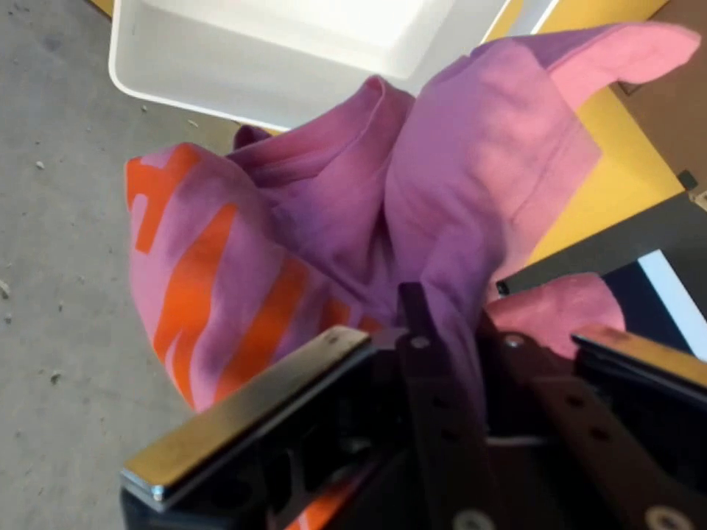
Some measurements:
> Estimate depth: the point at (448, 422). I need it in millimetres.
90 millimetres
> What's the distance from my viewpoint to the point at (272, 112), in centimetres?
56.5 centimetres
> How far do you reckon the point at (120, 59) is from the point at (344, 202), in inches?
16.4 inches
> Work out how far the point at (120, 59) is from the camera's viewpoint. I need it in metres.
0.495 metres
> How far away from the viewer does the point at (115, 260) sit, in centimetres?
45.2 centimetres
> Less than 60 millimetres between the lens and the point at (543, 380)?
No
